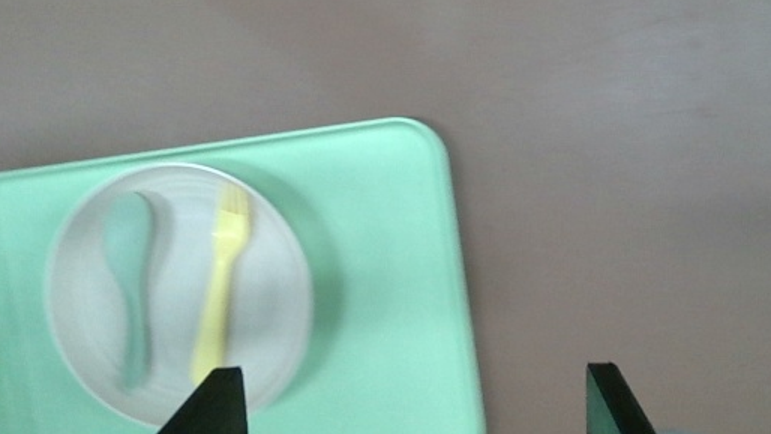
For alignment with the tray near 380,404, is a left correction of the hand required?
yes

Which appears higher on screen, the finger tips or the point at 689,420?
the finger tips

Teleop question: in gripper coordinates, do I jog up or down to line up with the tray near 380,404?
down

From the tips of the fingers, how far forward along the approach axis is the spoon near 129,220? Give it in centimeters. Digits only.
25.8

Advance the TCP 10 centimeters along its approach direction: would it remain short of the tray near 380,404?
yes

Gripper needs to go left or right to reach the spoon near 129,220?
left

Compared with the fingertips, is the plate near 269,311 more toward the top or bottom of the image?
top

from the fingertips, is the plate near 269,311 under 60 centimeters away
yes

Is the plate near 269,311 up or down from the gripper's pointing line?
down

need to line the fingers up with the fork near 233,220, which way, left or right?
left

